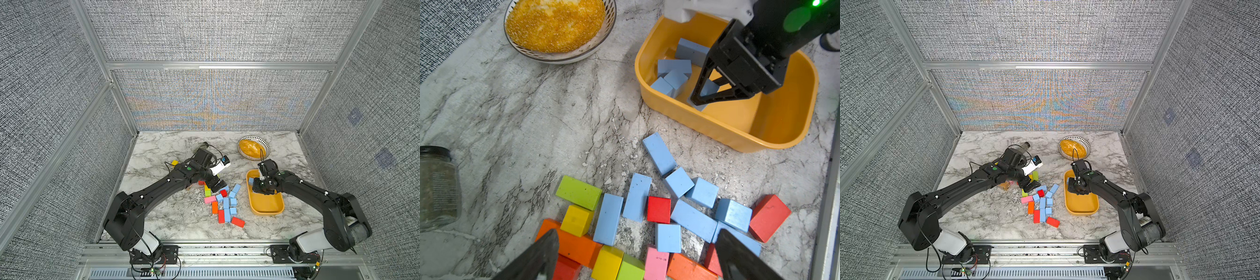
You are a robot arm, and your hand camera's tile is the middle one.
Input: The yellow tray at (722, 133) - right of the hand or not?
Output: Yes
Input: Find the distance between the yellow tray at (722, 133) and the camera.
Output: About 22.2 centimetres
